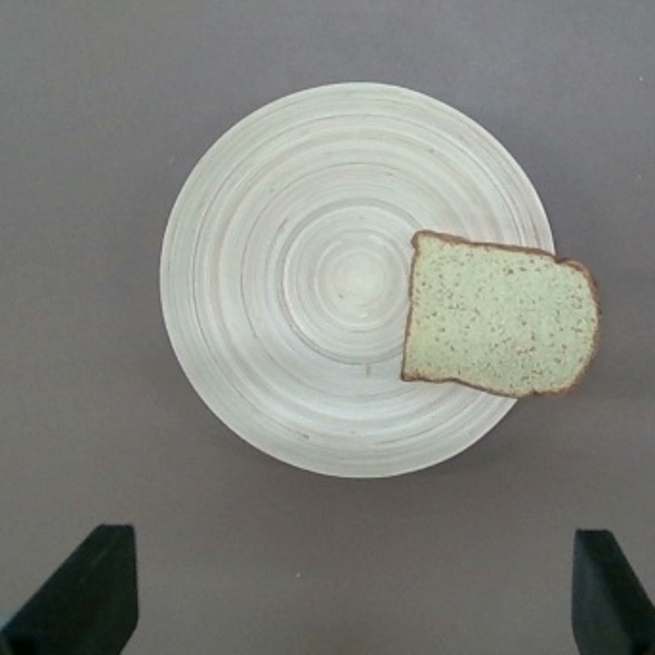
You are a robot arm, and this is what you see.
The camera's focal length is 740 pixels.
How far must I translate sideways so my jaws align with the bread at (503, 317)? In mm, please.

81mm to the right

How would you describe where the plate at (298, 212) is, relative to the fingers, on all three gripper axes? In mm, please.

73mm to the left / 66mm up / 416mm forward

How far must the jaws travel forward to reach the level of the bread at (503, 317)? In mm, please.

373mm

